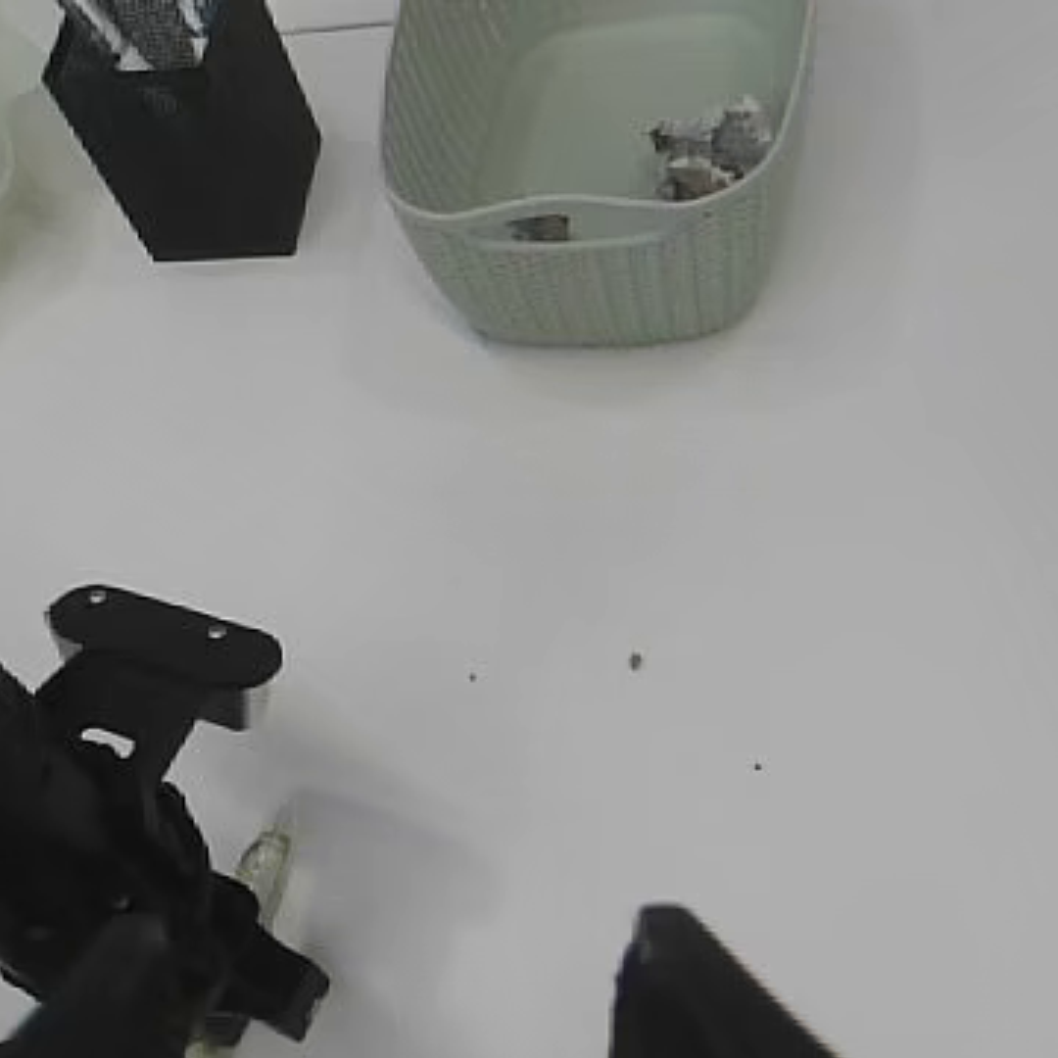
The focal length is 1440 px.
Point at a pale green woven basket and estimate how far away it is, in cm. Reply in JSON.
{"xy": [521, 116], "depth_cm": 64.9}
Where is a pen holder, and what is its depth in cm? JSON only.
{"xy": [201, 148], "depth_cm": 60.0}
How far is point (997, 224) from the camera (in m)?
0.560
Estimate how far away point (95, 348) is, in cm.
66.1
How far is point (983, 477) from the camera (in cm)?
51.5
